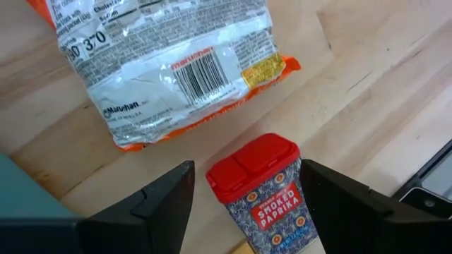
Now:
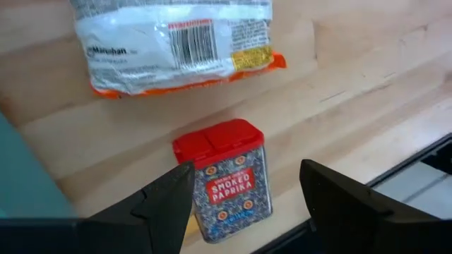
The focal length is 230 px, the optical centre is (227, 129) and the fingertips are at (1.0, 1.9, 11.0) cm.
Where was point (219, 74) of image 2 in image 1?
[234, 97]
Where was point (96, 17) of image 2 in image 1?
[103, 81]
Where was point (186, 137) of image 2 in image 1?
[217, 166]
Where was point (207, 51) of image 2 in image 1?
[216, 78]
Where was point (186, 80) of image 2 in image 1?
[203, 113]
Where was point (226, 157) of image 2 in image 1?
[264, 179]
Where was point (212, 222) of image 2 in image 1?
[267, 249]
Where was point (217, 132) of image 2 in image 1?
[248, 154]
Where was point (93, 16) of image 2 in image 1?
[100, 80]
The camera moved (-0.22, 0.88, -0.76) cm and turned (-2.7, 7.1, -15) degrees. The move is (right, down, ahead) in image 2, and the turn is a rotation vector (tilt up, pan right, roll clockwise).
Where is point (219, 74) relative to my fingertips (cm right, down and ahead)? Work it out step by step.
Same point in image 1: (234, 97)
Lens distortion: small
With the camera's turn undone = (234, 97) rotated by (2.7, -7.1, 15) degrees = (215, 85)
Shift in y = 85 − 74 = 11 px
Pixels from centre = 85 − 129 = -44 px
Depth = (focal length × move down − pixels from centre × move ahead) / shift = (230 × 0.88 − (-44) × (-0.76)) / 11 = (202.4 − 33.44) / 11 = 168.96 / 11 = 15.4 cm
Right of the camera = (x − centre x) × depth / focal length = (219 − 227) × 15.4 / 230 = -0.5 cm
Down from the camera = (y − centre y) × depth / focal length = (74 − 129) × 15.4 / 230 = -3.7 cm
From the fingertips = (right, down, depth) − fingertips = (-0.5, -3.7, 15.4) − (1.0, 1.9, 11.0) = (-1.5, -5.6, 4.4) cm
If I closed now, would that point be between the fingertips? no
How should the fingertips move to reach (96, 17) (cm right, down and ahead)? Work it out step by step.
Same point in image 1: (103, 81)
Lens distortion: small
With the camera's turn undone = (103, 81) rotated by (2.7, -7.1, 15) degrees = (82, 28)
Shift in x = 82 − 96 = -14 px
Pixels from centre = 82 − 227 = -145 px
Depth = (focal length × move right − pixels from centre × move ahead) / shift = (230 × (-0.22) − (-145) × (-0.76)) / (-14) = (-50.6 − 110.2) / (-14) = -160.8 / (-14) = 11.5 cm
Right of the camera ≈ -6.7 cm
Down from the camera ≈ -5.6 cm
From the fingertips = (right, down, depth) − fingertips = (-6.7, -5.6, 11.5) − (1.0, 1.9, 11.0) = (-7.7, -7.5, 0.5) cm
If I closed now, would that point be between the fingertips? no
